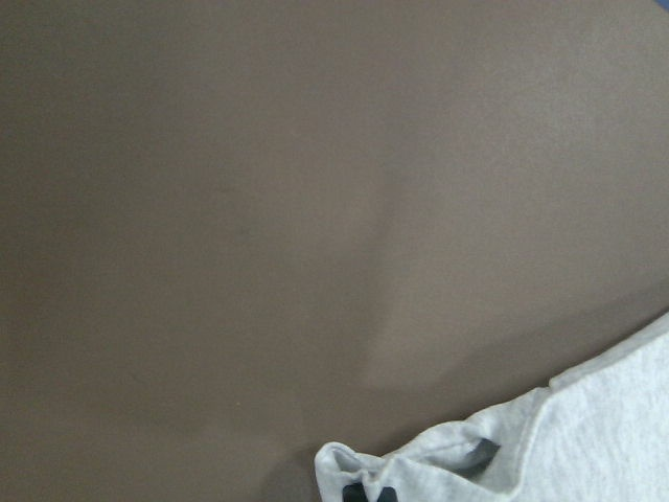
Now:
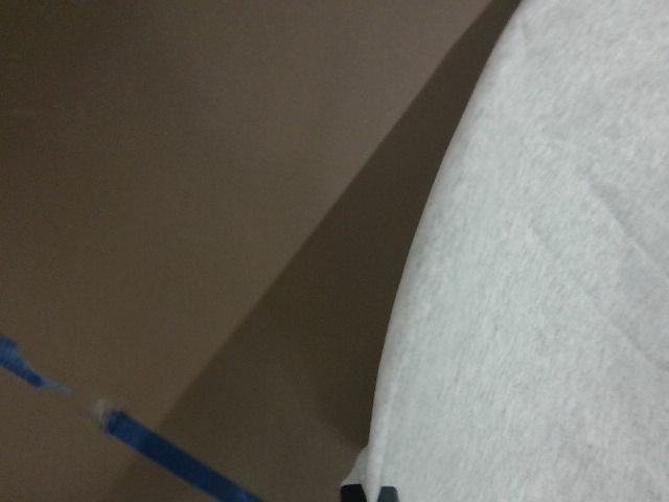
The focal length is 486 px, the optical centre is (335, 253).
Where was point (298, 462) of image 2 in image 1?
out of view
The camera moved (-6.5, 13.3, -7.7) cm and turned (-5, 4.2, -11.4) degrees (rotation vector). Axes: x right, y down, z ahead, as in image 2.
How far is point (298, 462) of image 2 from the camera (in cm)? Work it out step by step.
Same point in image 1: out of view, so can't triangulate
Depth by eye ≈ 24.4 cm
